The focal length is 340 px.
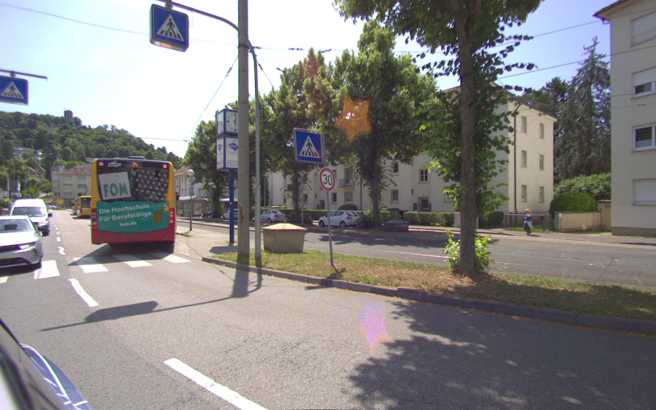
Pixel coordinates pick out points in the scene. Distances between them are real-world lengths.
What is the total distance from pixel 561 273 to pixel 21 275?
13.5 metres

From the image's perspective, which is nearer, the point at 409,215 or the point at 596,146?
the point at 409,215

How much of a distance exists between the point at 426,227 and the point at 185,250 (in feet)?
68.0

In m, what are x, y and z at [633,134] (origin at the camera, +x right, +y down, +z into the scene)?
(17.91, -3.86, 19.63)

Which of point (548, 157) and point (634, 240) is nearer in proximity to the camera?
point (634, 240)

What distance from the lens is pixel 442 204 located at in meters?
32.3

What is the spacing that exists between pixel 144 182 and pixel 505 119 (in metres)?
10.8

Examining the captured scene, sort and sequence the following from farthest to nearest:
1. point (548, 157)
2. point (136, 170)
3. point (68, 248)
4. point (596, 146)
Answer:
point (596, 146), point (548, 157), point (68, 248), point (136, 170)

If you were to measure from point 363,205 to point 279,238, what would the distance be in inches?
1196

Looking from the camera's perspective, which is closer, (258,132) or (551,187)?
(258,132)

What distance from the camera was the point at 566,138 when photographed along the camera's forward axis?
39949 millimetres

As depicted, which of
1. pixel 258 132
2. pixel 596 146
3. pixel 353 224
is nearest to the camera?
pixel 258 132

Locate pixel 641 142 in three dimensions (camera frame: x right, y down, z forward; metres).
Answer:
(18.15, -3.39, 19.44)

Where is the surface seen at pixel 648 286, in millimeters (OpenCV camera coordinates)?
(7134, 1757, 7461)

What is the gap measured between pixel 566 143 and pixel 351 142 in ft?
105

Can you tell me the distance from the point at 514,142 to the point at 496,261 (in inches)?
95.8

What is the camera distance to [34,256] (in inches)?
362

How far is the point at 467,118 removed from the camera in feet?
21.5

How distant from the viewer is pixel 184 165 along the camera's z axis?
161ft

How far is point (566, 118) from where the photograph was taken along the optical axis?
40.6m

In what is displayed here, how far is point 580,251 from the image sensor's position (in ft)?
43.0

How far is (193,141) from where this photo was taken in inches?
1801

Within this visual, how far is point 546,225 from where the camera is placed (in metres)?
22.3
